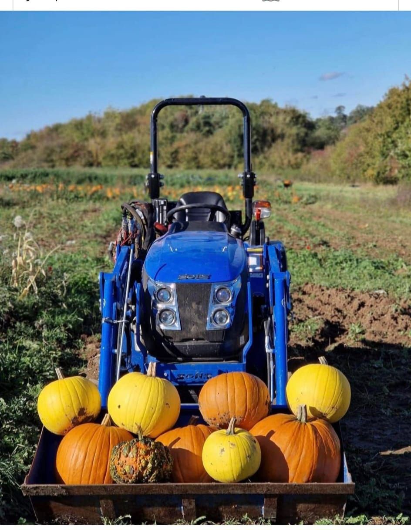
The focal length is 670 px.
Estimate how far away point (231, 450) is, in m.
3.37
